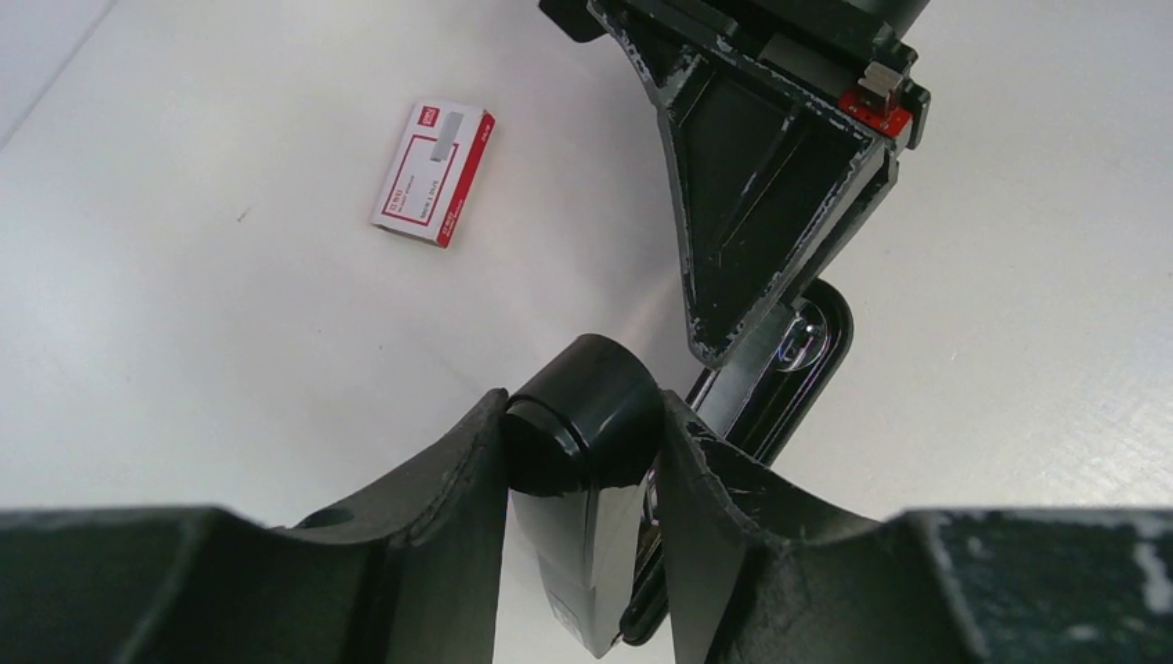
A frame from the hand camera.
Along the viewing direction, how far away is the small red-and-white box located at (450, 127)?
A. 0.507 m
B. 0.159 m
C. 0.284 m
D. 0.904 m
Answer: C.
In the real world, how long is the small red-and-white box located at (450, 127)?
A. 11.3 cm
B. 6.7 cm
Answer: B.
